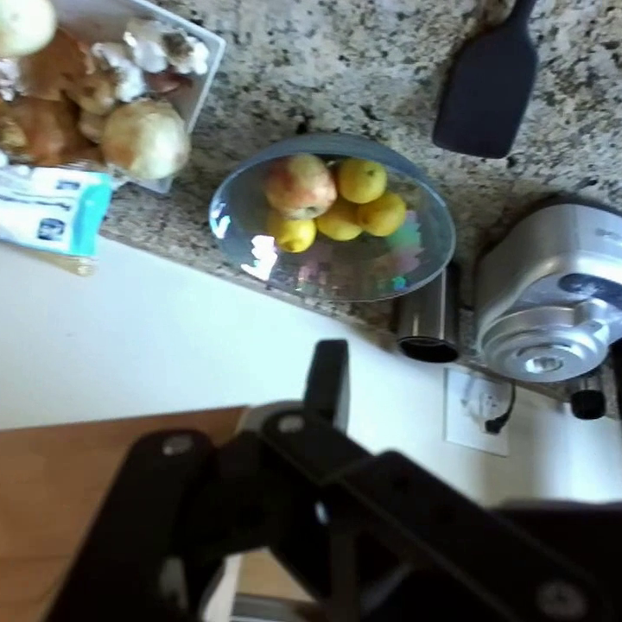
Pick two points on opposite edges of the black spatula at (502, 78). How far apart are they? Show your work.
True size ~ 8.8 cm
Edges: (454, 62), (531, 88)
Apparent size = sqrt((531 - 454)**2 + (88 - 62)**2) = 81 px
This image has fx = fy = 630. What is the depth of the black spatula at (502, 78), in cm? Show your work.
Depth = focal length * true size / apparent size = 630 * 8.8 / 81 = 68.4 cm
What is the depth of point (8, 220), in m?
0.681
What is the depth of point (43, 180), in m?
0.677
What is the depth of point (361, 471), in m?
0.095
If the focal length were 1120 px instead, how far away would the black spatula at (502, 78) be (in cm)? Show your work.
Depth = focal length * true size / apparent size = 1120 * 8.8 / 81 = 121.7 cm
